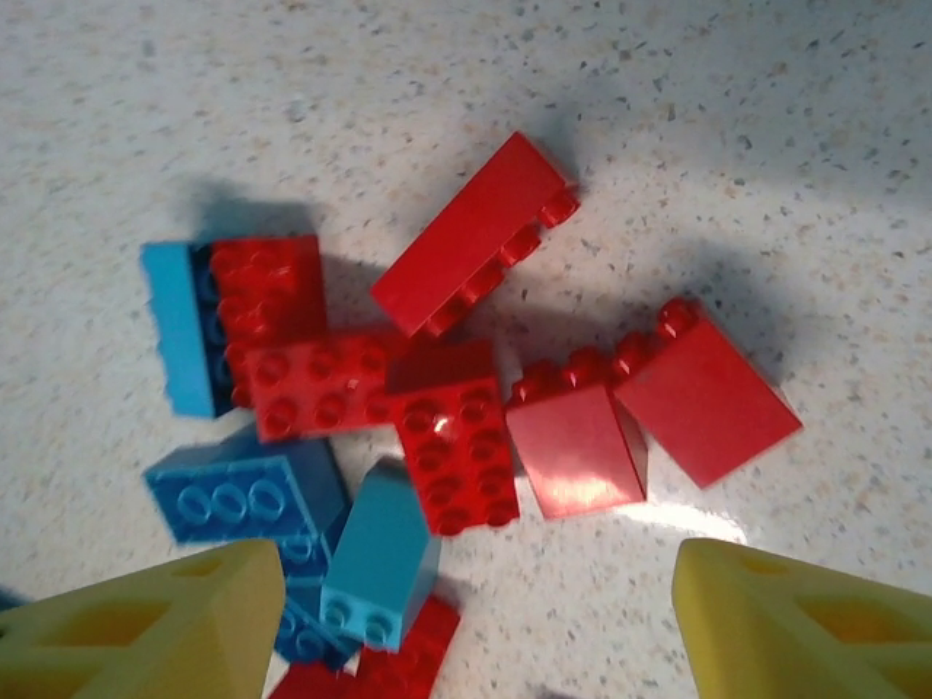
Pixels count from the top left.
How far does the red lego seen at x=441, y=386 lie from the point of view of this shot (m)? 0.159 meters
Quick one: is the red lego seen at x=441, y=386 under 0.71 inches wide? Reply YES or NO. NO
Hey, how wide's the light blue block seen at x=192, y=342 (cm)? 2.0 centimeters
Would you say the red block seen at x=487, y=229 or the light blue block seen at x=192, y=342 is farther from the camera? the light blue block
